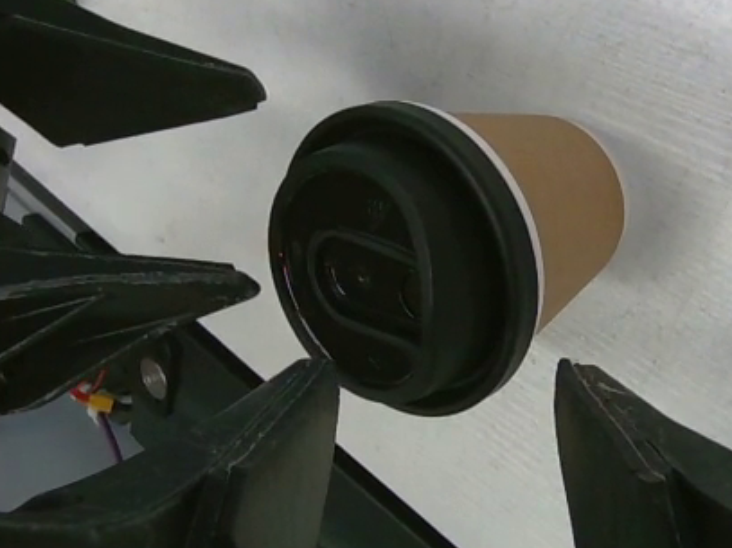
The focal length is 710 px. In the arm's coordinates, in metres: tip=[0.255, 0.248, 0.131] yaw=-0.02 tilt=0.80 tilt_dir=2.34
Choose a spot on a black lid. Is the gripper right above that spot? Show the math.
Black lid: at (401, 250)
Spot straight below the gripper: (510, 299)
Error right in the picture ~ -0.023 m
Error up in the picture ~ 0.011 m
Picture right, in the arm's axes = (cos(yaw), sin(yaw)) = (cos(-0.02), sin(-0.02)) = (1.000, -0.020)
Picture up, in the arm's axes = (-sin(yaw), cos(yaw)) = (0.020, 1.000)
Move = error right * picture right + error up * picture up = -0.023 * (1.000, -0.020) + 0.011 * (0.020, 1.000) = (-0.023, 0.011) m
New position = tip + move = (0.255, 0.248) + (-0.023, 0.011) = (0.232, 0.259) m
Length of the move = sqrt((-0.023)**2 + 0.011**2) = 0.025 m
Lined up (within 0.02 m)? 0.025 >= 0.02, so no
